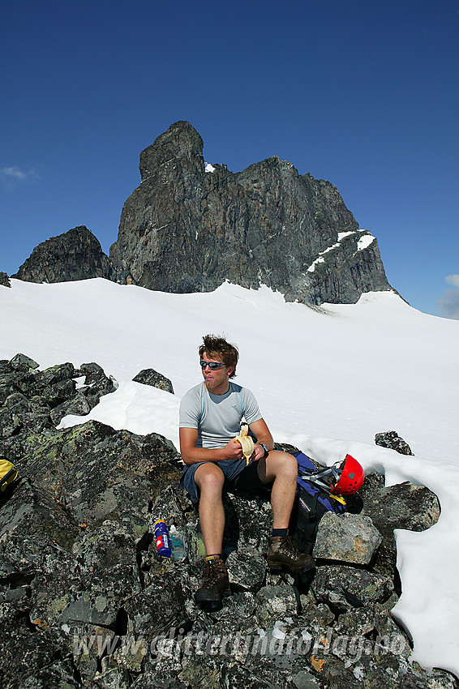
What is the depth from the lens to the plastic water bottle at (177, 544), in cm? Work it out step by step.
Edges: (173, 524), (176, 560)
Real span parallel to the image plane ~ 31.9 cm
Span in pixels = sqrt((176 - 173)**2 + (560 - 524)**2) = 36 px
Focal length ~ 380 px
Distance from the camera = focal length * real span / span in pixels = 380 * 31.9 / 36 = 336.7 cm
